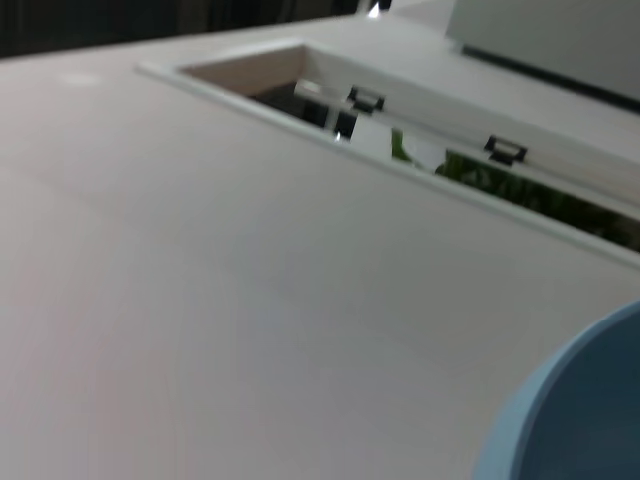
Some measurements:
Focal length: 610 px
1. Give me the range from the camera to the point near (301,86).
2.13 m
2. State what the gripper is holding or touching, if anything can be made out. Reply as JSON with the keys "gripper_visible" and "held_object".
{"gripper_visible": false, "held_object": null}
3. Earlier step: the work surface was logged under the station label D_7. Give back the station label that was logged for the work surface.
D_7
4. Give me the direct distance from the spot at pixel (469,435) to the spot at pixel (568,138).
1.55 m
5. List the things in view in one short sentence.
There is a pale flat surface with a rectangular opening, two dark clips along the opening, green leaves seen through it, a grey box-like object and a light blue rounded object.
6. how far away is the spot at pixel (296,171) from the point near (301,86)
1.08 m
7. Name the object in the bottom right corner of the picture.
It is a light blue rounded object with a curved rim, possibly a bowl or cup.
